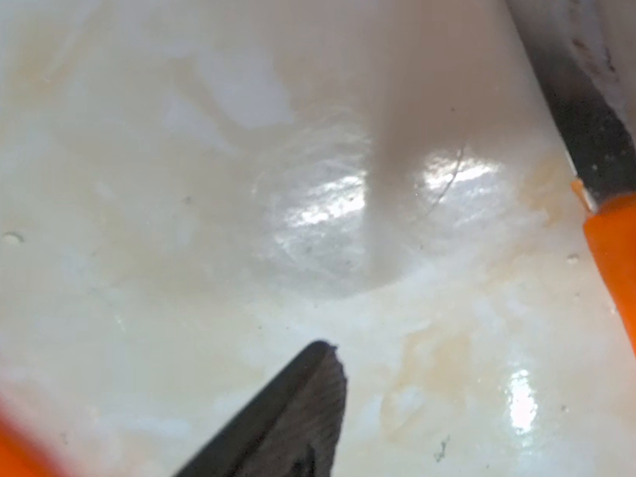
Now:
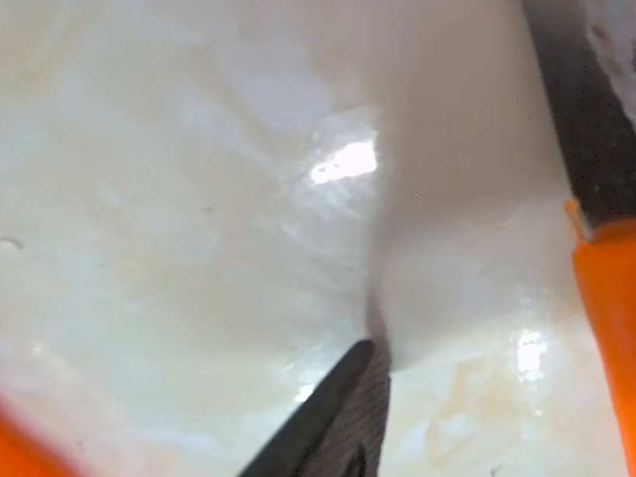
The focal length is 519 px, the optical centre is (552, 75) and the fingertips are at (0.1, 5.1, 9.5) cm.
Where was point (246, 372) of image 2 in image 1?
[218, 355]
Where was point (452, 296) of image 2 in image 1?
[406, 268]
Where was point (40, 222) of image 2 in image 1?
[40, 218]
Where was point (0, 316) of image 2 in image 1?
out of view
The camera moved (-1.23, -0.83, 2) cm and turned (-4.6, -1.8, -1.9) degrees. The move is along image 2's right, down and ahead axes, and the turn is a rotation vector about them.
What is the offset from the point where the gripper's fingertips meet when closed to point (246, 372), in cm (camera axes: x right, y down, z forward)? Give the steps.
Match in image 1: (218, 355)
Lens distortion: small
Corrected for the turn = (218, 355) rotated by (4.6, 1.8, 1.9) degrees = (245, 288)
Shift in y = 288 - 372 = -84 px
Pixels from centre = 288 - 75 = 213 px
Depth = (focal length × move down - pixels from centre × move ahead) / shift = (519 × (-0.83) - 213 × 2) / (-84) = (-430.77 - 426) / (-84) = -856.77 / (-84) = 10.2 cm
Right of the camera ≈ -6.0 cm
Down from the camera ≈ 5.5 cm
From the fingertips = (right, down, depth) - fingertips = (-6.0, 5.5, 10.2) - (0.1, 5.1, 9.5) = (-6.1, 0.4, 0.7) cm
Between the fingers? no
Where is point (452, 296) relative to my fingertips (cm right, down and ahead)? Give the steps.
Match in image 1: (406, 268)
Lens distortion: small
Corrected for the turn = (406, 268) rotated by (4.6, 1.8, 1.9) degrees = (422, 216)
Shift in y = 216 - 296 = -80 px
Pixels from centre = 216 - 75 = 141 px
Depth = (focal length × move down - pixels from centre × move ahead) / shift = (519 × (-0.83) - 141 × 2) / (-80) = (-430.77 - 282) / (-80) = -712.77 / (-80) = 8.9 cm
Right of the camera ≈ -1.7 cm
Down from the camera ≈ 3.5 cm
From the fingertips = (right, down, depth) - fingertips = (-1.7, 3.5, 8.9) - (0.1, 5.1, 9.5) = (-1.8, -1.6, -0.6) cm
Between the fingers? maybe
